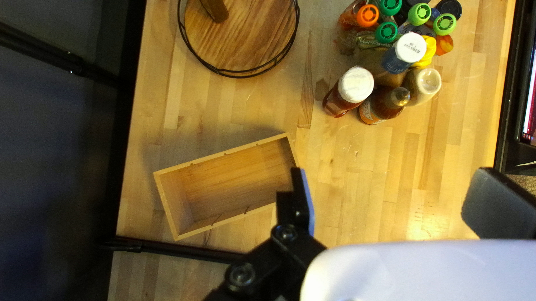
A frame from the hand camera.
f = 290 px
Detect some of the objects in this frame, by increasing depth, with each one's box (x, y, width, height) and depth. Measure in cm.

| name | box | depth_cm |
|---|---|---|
| orange capped bottle | [337, 0, 43, 55] | 46.1 |
| clear bottle | [322, 66, 52, 52] | 46.5 |
| clear bottle | [402, 68, 40, 38] | 47.6 |
| clear bottle | [359, 87, 51, 38] | 47.9 |
| round wooden tray | [183, 0, 116, 77] | 59.6 |
| wooden box | [154, 133, 143, 107] | 61.5 |

